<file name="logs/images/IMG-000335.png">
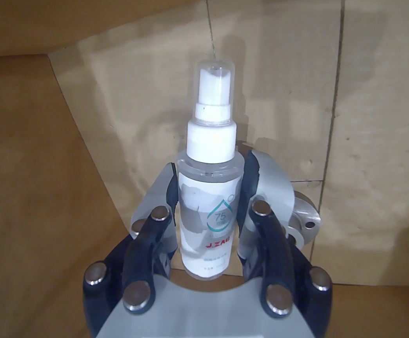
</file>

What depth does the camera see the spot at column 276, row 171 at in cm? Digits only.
10.4
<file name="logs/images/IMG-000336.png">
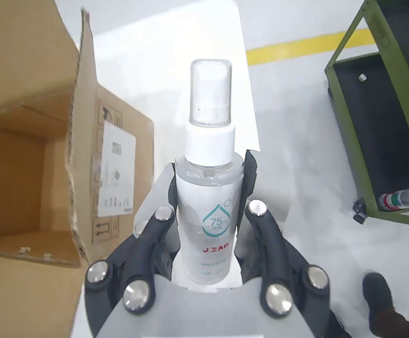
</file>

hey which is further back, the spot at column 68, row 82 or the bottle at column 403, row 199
bottle at column 403, row 199
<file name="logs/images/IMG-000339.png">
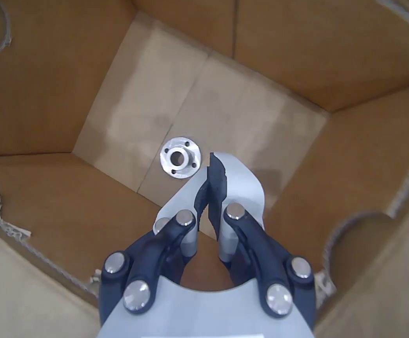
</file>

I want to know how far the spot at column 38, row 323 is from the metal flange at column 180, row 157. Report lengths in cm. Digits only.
20.2
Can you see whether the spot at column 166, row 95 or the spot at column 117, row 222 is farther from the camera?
spot at column 166, row 95
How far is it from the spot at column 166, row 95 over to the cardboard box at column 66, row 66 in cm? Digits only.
11.5
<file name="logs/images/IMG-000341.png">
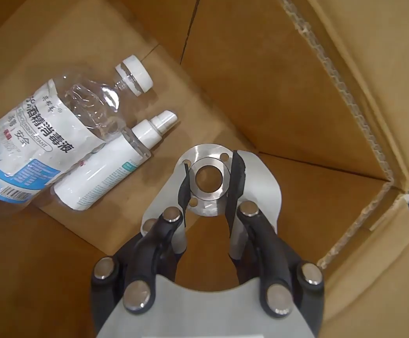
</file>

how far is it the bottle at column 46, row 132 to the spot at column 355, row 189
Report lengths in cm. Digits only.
21.9
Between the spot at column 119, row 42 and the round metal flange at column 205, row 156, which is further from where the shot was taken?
spot at column 119, row 42
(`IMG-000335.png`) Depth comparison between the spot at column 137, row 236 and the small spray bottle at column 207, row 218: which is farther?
small spray bottle at column 207, row 218
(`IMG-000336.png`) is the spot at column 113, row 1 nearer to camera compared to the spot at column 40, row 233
no
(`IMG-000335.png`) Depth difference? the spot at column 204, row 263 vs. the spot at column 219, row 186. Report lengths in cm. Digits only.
3.5
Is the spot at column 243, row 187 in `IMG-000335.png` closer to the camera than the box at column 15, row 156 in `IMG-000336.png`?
yes
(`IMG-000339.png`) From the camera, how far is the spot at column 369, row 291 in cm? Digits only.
8.9
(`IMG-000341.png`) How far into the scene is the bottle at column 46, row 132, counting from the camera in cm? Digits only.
13.9
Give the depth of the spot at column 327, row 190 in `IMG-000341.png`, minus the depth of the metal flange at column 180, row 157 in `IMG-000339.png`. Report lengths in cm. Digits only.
-13.4
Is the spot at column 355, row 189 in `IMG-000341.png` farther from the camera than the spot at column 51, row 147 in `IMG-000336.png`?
no
